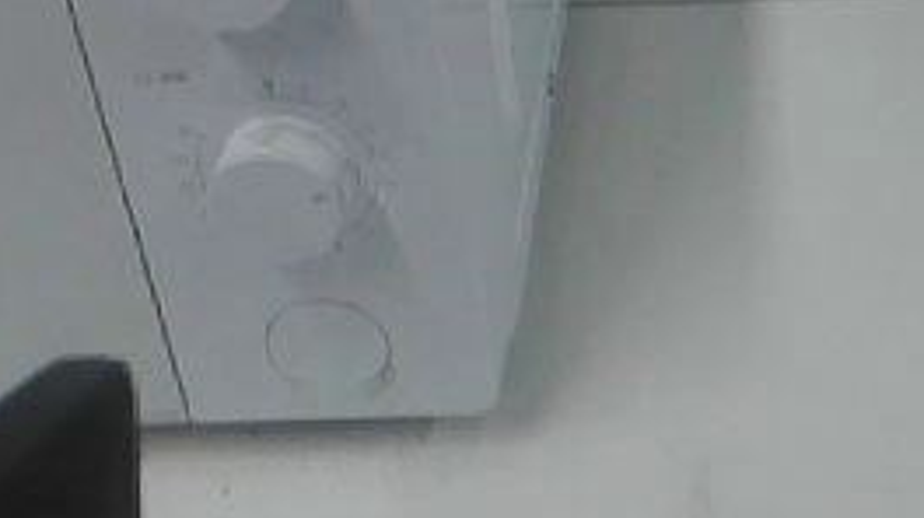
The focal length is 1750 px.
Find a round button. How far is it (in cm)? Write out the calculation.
Pixel: (323, 344)
Endpoints: (267, 346), (390, 346)
Apparent size = 390 − 267 = 123 px
Actual size ≈ 3.5 cm
Depth = focal length × actual size / apparent size = 1750 × 3.5 / 123 = 49.8 cm
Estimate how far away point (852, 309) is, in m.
0.557
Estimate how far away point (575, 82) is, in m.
0.665
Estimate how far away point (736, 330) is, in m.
0.553
